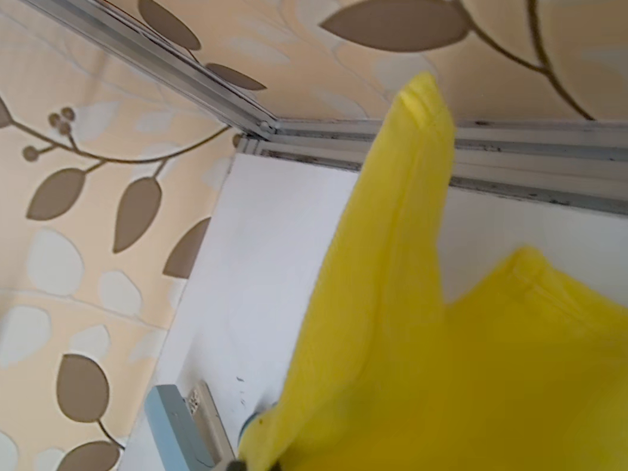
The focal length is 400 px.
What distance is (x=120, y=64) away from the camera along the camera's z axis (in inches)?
19.01

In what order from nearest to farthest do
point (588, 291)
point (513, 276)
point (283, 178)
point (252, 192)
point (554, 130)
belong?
point (588, 291)
point (513, 276)
point (554, 130)
point (283, 178)
point (252, 192)

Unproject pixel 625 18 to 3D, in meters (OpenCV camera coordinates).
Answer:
(0.142, -0.094, 0.217)

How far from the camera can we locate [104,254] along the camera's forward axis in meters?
0.514

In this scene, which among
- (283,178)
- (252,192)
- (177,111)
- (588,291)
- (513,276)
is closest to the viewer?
(588,291)

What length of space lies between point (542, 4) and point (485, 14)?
0.029 m

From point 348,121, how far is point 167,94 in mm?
245

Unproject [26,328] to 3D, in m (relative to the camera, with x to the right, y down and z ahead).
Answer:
(-0.378, 0.114, 0.470)

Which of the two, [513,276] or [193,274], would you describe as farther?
[193,274]

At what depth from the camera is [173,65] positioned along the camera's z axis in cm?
49.7

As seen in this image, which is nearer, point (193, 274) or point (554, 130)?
point (554, 130)

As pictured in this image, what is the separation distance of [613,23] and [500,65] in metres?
0.070

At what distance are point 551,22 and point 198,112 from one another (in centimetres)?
43.4

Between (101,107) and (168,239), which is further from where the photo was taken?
(168,239)

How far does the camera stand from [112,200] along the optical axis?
1.665 ft

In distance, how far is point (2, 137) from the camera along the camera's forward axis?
0.417 m

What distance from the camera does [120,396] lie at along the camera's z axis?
0.568 meters

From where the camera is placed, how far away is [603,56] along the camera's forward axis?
0.245m

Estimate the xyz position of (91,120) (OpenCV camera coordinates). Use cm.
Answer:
(-28.2, -13.6, 47.3)

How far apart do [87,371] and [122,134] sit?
320 mm

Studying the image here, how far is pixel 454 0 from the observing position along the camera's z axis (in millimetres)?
244

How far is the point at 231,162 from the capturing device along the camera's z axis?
0.602 meters

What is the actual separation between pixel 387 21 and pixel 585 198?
0.159 m
